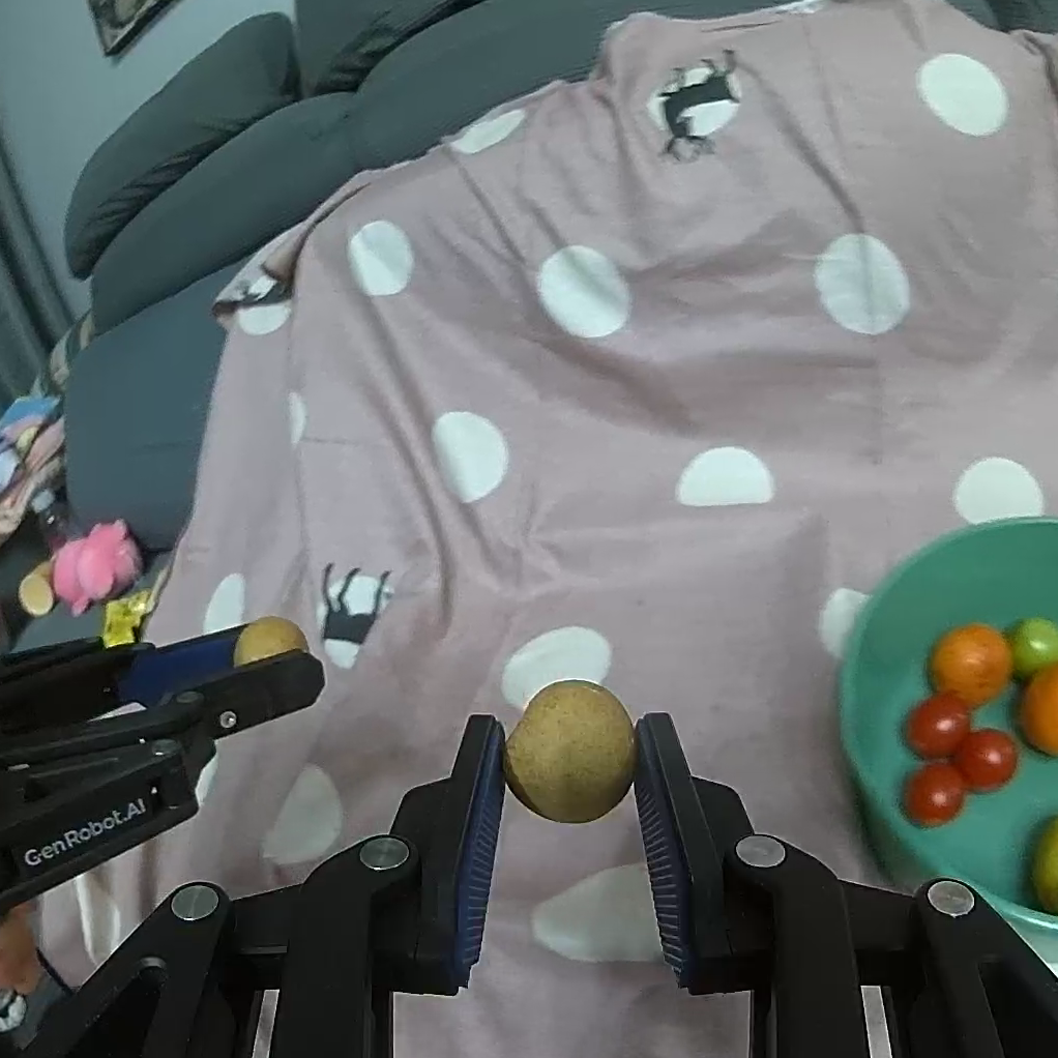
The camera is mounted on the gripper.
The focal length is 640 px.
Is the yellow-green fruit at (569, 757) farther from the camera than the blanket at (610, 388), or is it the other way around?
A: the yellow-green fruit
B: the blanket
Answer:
B: the blanket
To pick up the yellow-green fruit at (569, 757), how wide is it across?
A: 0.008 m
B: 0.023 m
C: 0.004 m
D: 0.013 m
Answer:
B: 0.023 m
